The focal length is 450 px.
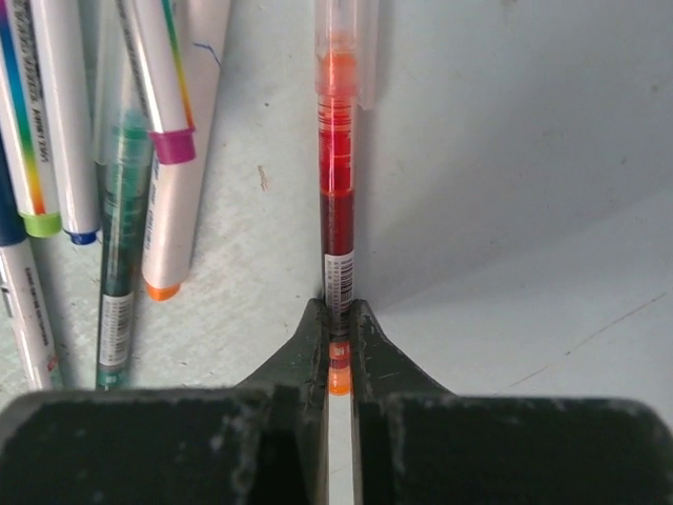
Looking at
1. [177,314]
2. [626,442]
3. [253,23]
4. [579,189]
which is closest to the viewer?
[626,442]

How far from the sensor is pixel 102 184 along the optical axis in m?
0.12

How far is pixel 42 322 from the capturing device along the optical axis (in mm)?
145

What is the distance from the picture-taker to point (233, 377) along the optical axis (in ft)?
0.55

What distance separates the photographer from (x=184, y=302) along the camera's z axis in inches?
5.90

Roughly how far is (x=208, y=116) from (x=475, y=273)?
0.302 feet

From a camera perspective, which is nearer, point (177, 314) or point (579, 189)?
point (579, 189)

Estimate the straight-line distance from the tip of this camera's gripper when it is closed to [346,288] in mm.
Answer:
16

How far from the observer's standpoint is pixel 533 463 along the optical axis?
0.102 ft

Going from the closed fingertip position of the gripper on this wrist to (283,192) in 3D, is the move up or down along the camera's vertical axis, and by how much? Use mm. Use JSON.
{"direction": "up", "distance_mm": 35}

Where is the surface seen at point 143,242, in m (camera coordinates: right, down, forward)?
(-0.057, -0.003, 0.133)

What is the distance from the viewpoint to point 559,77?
0.11 m

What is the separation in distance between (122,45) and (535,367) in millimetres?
165

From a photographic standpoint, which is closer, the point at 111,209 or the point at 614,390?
the point at 111,209

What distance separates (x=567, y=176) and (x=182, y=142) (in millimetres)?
104

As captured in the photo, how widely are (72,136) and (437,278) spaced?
4.35 inches

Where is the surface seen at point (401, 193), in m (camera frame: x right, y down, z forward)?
(0.019, -0.017, 0.131)

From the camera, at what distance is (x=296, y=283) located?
0.479 feet

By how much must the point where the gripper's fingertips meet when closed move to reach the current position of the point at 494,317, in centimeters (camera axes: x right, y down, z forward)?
(5.3, 0.4, 0.4)

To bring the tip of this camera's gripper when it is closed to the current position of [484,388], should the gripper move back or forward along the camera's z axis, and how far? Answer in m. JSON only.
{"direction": "forward", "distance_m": 0.021}

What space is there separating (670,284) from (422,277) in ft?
0.27

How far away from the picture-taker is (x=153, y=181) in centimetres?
12.0

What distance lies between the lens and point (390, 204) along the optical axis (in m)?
0.13

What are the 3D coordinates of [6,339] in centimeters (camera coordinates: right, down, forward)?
(-11.5, 3.0, 15.8)

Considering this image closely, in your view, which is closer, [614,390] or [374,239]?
[374,239]

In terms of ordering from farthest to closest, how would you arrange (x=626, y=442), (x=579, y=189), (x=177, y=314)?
(x=177, y=314) > (x=579, y=189) > (x=626, y=442)

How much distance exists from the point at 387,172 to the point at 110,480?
0.11 metres
